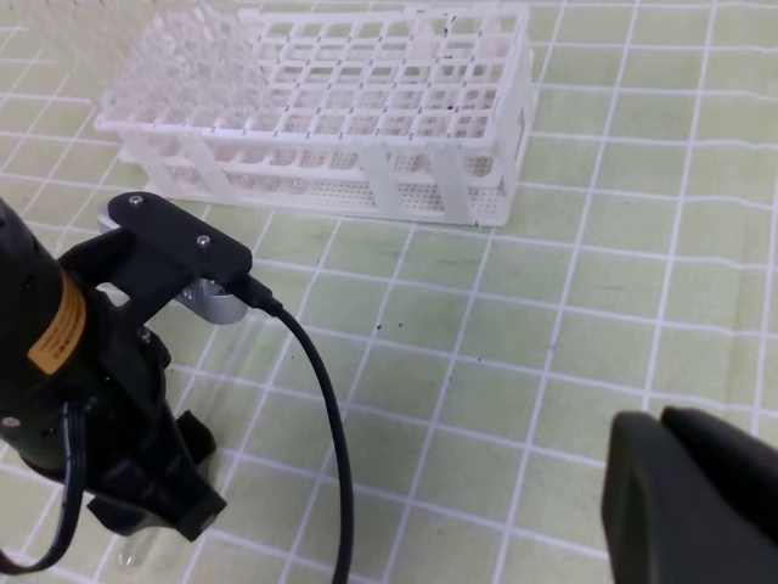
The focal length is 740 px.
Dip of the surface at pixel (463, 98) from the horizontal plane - 2°
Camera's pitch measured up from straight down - 36°
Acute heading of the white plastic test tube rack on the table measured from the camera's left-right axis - 17°
